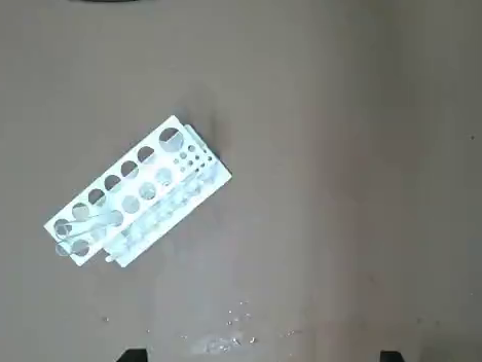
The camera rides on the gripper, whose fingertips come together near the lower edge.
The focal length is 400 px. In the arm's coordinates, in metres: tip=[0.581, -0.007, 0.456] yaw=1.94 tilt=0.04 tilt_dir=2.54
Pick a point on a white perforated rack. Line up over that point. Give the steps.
White perforated rack: at (170, 171)
Where the gripper would land: (277, 229)
Error right in the picture ≈ -0.133 m
Error up in the picture ≈ 0.086 m
Picture right, in the arm's axes = (cos(yaw), sin(yaw)) = (cos(1.94), sin(1.94)) = (-0.361, 0.933)
Picture up, in the arm's axes = (-sin(yaw), cos(yaw)) = (-0.933, -0.361)
Move = error right * picture right + error up * picture up = -0.133 * (-0.361, 0.933) + 0.086 * (-0.933, -0.361) = (-0.032, -0.155) m
New position = tip + move = (0.581, -0.007) + (-0.032, -0.155) = (0.549, -0.162) m
Length of the move = sqrt((-0.032)^2 + (-0.155)^2) = 0.158 m
Lined up before moving (within 0.02 m)? 0.158 >= 0.02, so no
